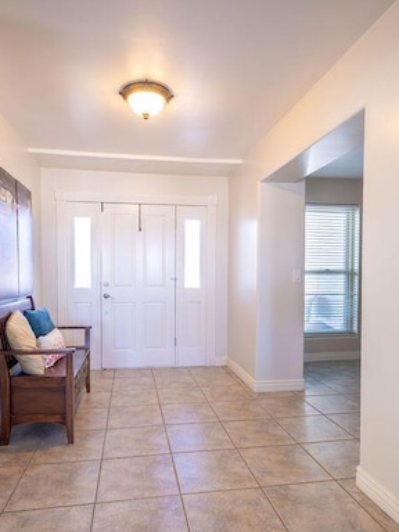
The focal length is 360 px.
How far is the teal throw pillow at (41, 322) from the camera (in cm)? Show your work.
Edge pixels: (32, 309), (46, 335)
Actual span ≈ 24.5 cm
Span in the image = sqrt((46 - 32)^2 + (335 - 309)^2) = 30 px
Depth = focal length * actual span / span in the image = 360 * 24.5 / 30 = 294.0 cm
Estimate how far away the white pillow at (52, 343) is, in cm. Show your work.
Edge pixels: (44, 335), (53, 365)
Actual span ≈ 25.4 cm
Span in the image = sqrt((53 - 44)^2 + (365 - 335)^2) = 31 px
Depth = focal length * actual span / span in the image = 360 * 25.4 / 31 = 295.0 cm
